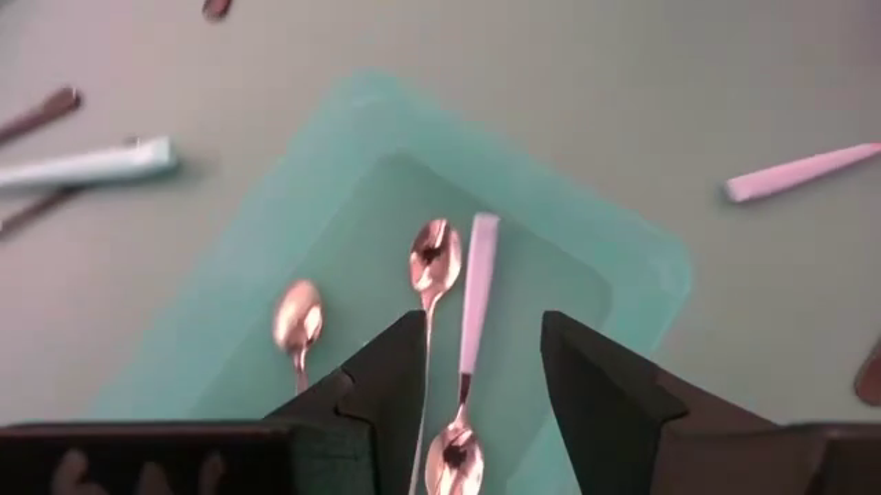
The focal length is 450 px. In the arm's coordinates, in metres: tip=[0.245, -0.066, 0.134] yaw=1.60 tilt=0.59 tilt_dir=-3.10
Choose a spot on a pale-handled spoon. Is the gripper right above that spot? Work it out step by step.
Pale-handled spoon: at (298, 325)
Where the gripper would land: (467, 348)
Error right in the image ≈ -0.094 m
Error up in the image ≈ 0.014 m
Image right, in the arm's axes = (cos(yaw), sin(yaw)) = (cos(1.60), sin(1.60)) = (-0.029, 1.000)
Image up, in the arm's axes = (-sin(yaw), cos(yaw)) = (-1.000, -0.029)
Move = error right × image right + error up × image up = -0.094 × (-0.029, 1.000) + 0.014 × (-1.000, -0.029) = (-0.011, -0.094) m
Target = tip + move = (0.245, -0.066) + (-0.011, -0.094) = (0.234, -0.160) m
Length of the move = √((-0.011)² + (-0.094)²) = 0.095 m
Lined up (within 0.02 m)? 0.095 ≥ 0.02, so no
